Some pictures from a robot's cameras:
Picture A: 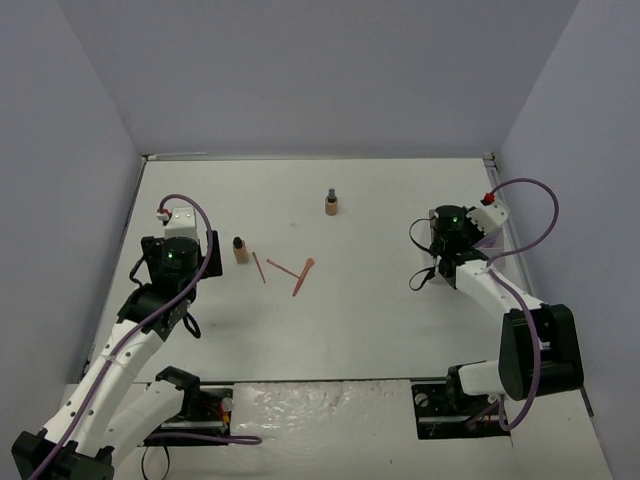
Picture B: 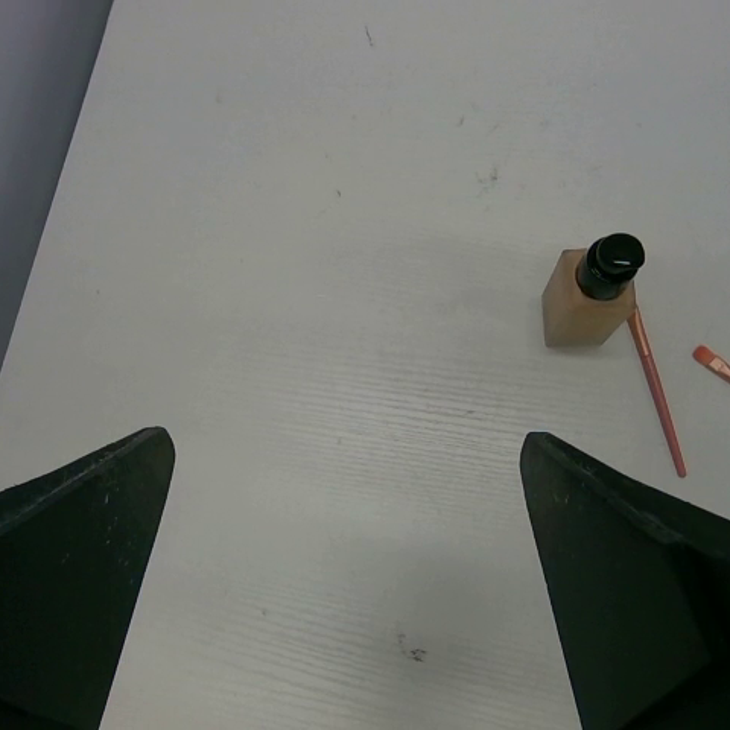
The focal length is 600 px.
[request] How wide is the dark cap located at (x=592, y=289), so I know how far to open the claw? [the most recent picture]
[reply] ~2.2 cm
